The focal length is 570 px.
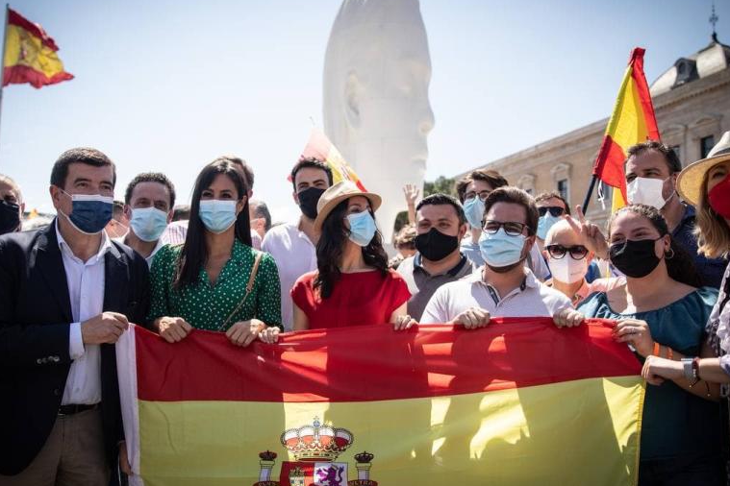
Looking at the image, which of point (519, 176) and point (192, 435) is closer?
point (192, 435)

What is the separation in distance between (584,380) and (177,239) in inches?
124

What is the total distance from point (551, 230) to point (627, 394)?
1.47 m

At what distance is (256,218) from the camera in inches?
238

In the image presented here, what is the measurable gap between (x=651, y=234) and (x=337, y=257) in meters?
1.68

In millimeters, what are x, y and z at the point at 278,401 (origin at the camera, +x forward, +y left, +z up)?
(2947, 457, -840)

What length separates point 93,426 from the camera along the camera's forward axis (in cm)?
276

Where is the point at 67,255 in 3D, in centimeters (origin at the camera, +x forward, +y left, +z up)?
(282, 150, -6)

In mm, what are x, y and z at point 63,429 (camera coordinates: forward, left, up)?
(2658, 1450, -901)

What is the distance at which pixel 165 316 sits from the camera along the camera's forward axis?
312 centimetres

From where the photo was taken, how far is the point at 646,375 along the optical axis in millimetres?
2643

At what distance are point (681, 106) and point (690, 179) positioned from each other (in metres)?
38.8

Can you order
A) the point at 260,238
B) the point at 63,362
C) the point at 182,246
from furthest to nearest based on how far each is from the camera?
the point at 260,238 → the point at 182,246 → the point at 63,362

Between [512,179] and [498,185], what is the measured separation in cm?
4546

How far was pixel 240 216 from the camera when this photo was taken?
3.48 meters

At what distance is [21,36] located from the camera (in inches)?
568

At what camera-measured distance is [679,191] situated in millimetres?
3051

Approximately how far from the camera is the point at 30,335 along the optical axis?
8.17 ft

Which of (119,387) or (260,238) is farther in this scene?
(260,238)

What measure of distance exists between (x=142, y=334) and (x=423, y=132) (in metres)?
9.95

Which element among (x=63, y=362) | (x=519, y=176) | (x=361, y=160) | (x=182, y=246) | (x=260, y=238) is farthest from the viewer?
(x=519, y=176)

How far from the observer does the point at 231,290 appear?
3.14 m
